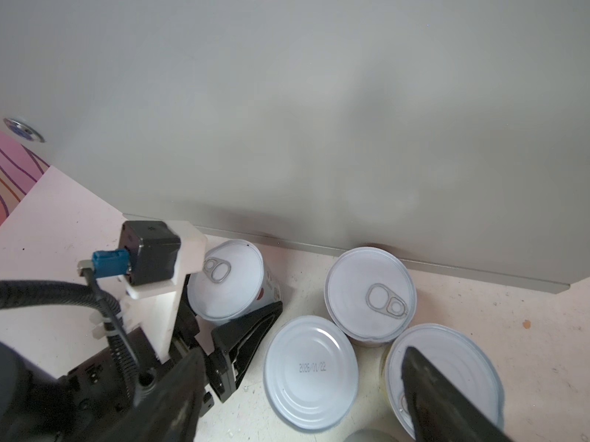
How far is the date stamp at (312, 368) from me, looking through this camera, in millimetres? Depth: 194 mm.
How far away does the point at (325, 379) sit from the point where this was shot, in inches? The point at (325, 379) sits about 7.4 in away.
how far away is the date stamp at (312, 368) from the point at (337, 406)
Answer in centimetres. The distance is about 2.9 cm.
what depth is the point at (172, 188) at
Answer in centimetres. It's about 25.7 cm away.
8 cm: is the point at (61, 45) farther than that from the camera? yes
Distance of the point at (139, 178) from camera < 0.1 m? no
